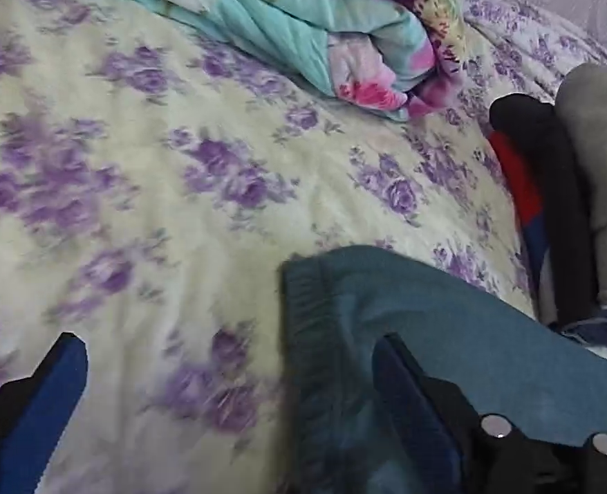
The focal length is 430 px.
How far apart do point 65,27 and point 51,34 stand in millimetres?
11

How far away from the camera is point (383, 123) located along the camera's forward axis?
11.03 inches

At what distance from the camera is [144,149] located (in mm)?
187

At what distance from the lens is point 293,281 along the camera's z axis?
18.6cm

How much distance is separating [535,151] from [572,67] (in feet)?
1.096

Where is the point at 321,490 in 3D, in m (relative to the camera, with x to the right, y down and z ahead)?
(0.010, 0.089, 0.138)

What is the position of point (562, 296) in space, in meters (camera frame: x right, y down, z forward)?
(0.198, 0.038, 0.277)

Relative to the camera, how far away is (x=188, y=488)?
0.134 meters

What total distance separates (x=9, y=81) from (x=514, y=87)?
55.1cm

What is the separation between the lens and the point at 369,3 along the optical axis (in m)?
0.229

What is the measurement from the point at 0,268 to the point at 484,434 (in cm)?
16.6

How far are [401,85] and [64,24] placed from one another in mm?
221

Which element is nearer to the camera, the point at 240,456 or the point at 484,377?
the point at 240,456

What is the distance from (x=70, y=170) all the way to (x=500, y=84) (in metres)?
0.504

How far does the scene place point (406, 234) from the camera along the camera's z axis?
0.767 ft

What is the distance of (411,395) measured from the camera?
3.69 inches

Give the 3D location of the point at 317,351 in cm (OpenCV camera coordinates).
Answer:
(0.6, 4.2, 16.8)

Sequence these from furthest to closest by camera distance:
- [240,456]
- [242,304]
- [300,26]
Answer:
[300,26] > [242,304] > [240,456]

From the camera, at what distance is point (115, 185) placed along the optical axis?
0.173m

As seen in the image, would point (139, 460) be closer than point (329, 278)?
Yes

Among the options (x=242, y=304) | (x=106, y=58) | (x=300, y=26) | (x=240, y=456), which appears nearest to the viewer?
(x=240, y=456)

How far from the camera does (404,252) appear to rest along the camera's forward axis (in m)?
0.225

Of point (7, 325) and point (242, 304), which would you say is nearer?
point (7, 325)
